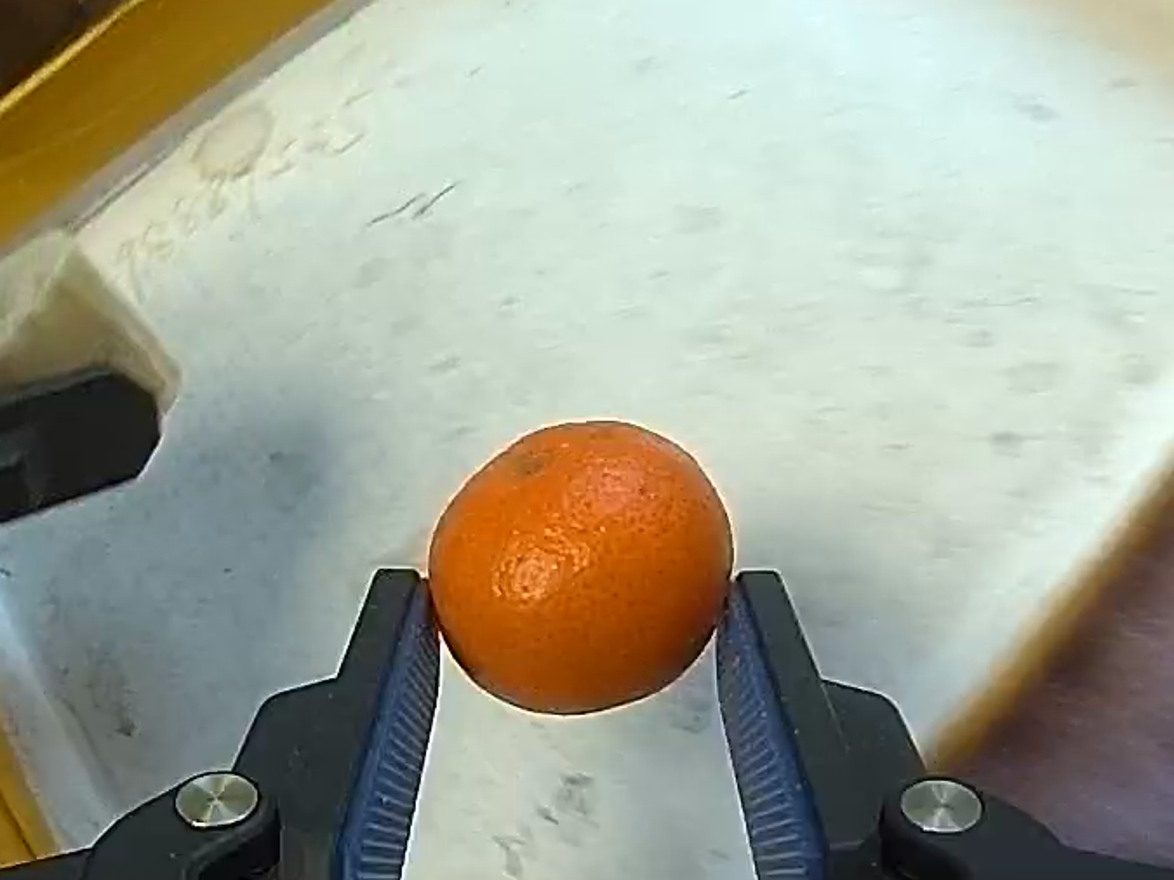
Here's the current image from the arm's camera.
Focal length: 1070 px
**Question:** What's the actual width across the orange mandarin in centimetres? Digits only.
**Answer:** 3

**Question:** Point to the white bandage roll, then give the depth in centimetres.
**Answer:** not in the image

